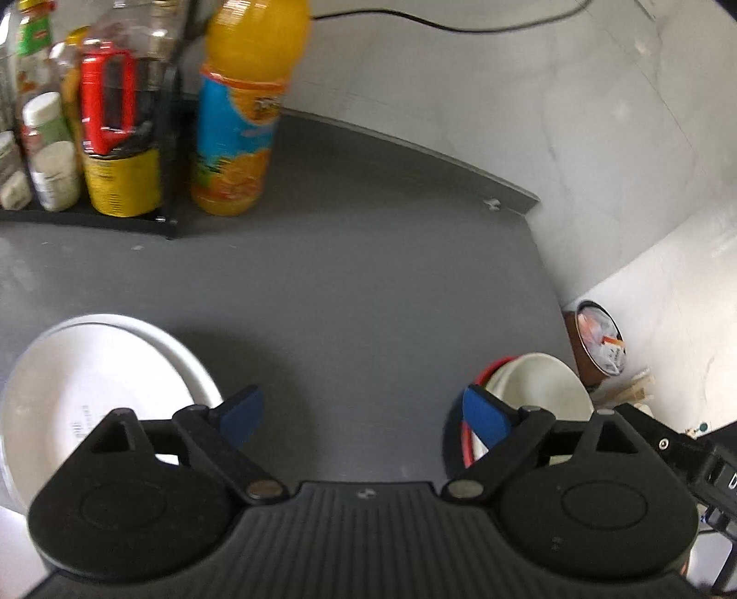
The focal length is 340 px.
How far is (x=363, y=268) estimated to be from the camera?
0.392 metres

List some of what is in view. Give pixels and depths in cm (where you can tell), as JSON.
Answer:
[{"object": "red-rimmed bowl", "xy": [467, 449], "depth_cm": 24.0}, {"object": "big orange juice bottle", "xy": [239, 115], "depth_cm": 23.6}, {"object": "grey worktop", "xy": [368, 285], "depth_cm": 38.4}, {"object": "black rack", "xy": [170, 138]}]

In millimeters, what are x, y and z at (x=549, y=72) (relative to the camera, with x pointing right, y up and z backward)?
(260, 333, -344)

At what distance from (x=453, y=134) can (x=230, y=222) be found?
1.145ft

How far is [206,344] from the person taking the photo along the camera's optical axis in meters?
0.286

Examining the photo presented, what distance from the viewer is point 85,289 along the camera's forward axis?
252 mm

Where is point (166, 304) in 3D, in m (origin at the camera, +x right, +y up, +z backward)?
(-0.187, 0.005, -0.285)

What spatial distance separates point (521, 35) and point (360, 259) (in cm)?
37.1

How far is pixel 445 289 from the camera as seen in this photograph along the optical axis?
42.9 cm

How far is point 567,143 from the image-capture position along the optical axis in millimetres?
460

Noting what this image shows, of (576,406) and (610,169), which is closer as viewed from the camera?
(576,406)

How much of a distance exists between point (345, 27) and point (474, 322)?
40.4 cm

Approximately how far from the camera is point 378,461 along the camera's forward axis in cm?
30.2

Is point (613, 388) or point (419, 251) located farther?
point (613, 388)

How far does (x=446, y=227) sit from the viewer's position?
487mm

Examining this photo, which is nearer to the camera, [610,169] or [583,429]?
[583,429]

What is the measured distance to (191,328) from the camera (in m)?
0.286

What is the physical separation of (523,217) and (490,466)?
0.650 meters
